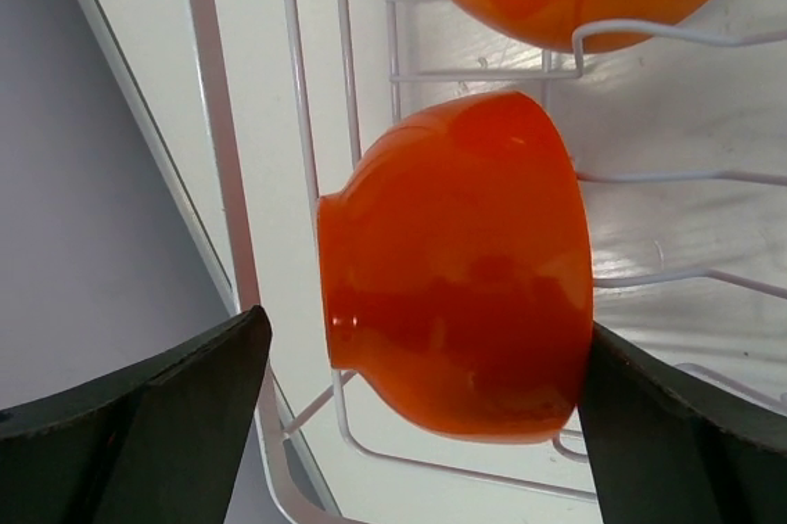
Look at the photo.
Width-wise, the orange bowl near (456,237) comes in at 61 mm.
From the lens, the orange bowl near (456,237) is about 119 mm away.
